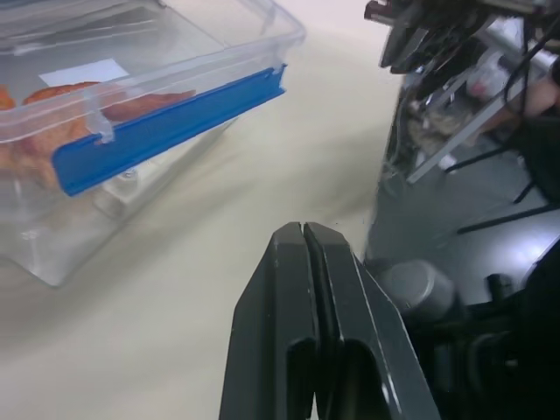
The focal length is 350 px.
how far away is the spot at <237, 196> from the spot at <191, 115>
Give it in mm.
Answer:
About 79 mm.
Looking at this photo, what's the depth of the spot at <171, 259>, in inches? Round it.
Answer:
8 in from the camera.
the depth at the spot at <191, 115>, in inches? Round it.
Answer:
I'd estimate 7 in.
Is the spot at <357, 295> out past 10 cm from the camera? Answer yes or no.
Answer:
No.
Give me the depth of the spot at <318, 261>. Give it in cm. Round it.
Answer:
About 7 cm.
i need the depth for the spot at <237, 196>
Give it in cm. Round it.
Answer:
It's roughly 24 cm from the lens.
